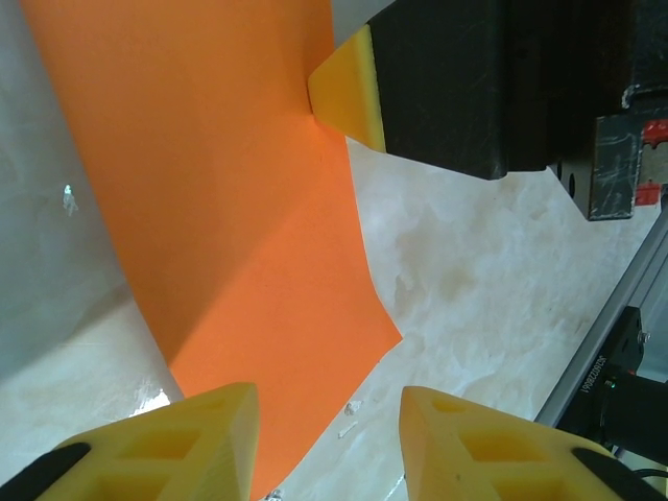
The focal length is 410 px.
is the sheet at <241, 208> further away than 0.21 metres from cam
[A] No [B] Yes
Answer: [A] No
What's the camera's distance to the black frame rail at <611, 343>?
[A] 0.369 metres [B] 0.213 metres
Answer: [A] 0.369 metres
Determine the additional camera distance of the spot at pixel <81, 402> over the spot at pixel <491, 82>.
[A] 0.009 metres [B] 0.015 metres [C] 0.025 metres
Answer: [C] 0.025 metres
